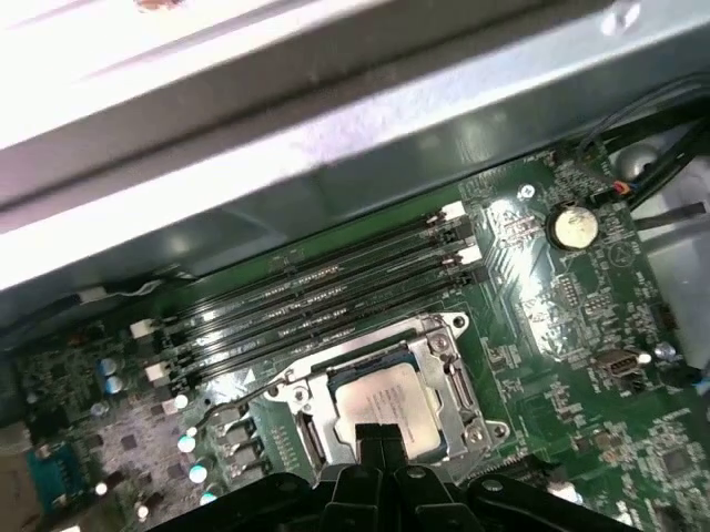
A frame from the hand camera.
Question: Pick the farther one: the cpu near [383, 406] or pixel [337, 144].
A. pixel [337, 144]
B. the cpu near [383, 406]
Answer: B.

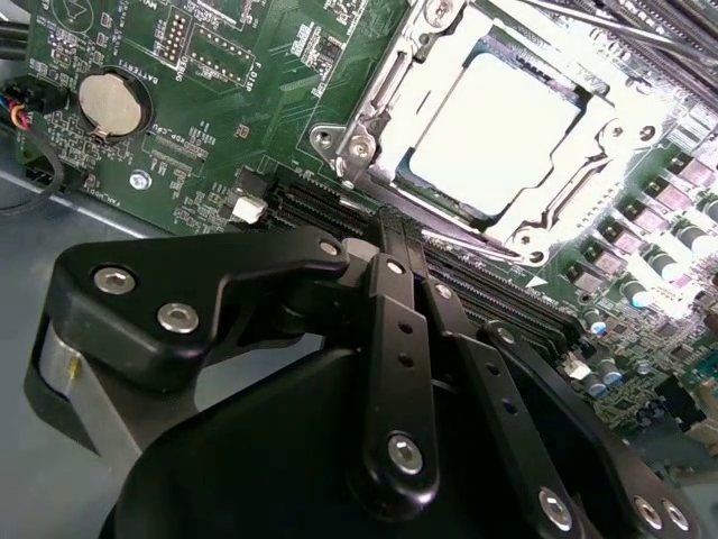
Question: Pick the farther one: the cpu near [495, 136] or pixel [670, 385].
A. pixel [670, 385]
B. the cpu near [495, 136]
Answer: A.

